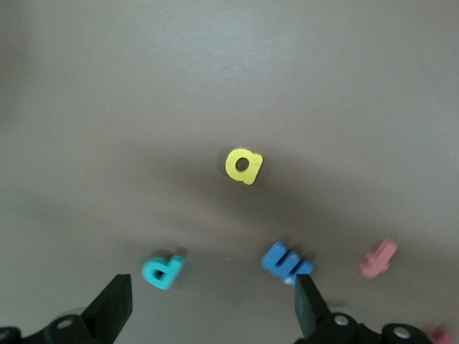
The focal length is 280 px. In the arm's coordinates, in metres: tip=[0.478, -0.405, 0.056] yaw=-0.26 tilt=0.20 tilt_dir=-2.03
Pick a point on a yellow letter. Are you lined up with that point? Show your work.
Yellow letter: pixel (246, 175)
Where the gripper would land: (221, 230)
Offset right in the image: about 0.020 m
Offset up in the image: about 0.048 m
Image right, in the arm's axes = (cos(yaw), sin(yaw)) = (cos(-0.26), sin(-0.26)) = (0.966, -0.257)
Image up, in the arm's axes = (-sin(yaw), cos(yaw)) = (0.257, 0.966)
Move = offset right * image right + offset up * image up = 0.020 * (0.966, -0.257) + 0.048 * (0.257, 0.966) = (0.032, 0.041) m
Goal = tip + move = (0.478, -0.405) + (0.032, 0.041) = (0.510, -0.364) m
Distance to move = sqrt(0.032^2 + 0.041^2) = 0.052 m
Lined up (within 0.02 m)? 0.052 >= 0.02, so no
